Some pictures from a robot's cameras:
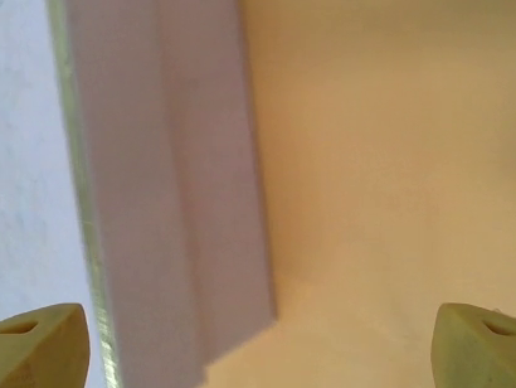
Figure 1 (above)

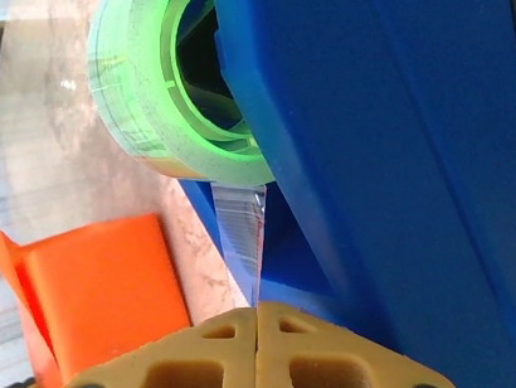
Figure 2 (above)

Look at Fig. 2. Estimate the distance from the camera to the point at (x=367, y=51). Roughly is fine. That's 0.08 m.
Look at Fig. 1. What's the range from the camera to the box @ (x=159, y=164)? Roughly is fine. 0.15 m.
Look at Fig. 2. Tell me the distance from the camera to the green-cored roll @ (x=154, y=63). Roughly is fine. Its depth is about 0.07 m.
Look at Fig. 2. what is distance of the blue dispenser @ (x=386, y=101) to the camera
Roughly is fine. Looks like 0.08 m.
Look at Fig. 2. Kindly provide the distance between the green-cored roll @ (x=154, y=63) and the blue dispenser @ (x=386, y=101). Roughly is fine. Somewhere around 0.04 m.
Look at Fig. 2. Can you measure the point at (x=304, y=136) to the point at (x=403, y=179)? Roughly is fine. Best guess: 0.02 m.
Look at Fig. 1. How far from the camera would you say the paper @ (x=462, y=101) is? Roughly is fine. 0.13 m, roughly.
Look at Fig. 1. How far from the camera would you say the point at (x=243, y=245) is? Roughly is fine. The camera is 0.18 m from the point at (x=243, y=245).
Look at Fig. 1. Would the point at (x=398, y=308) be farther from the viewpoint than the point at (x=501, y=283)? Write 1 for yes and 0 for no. 1
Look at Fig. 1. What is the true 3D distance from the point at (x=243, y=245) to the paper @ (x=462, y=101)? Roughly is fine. ~0.09 m
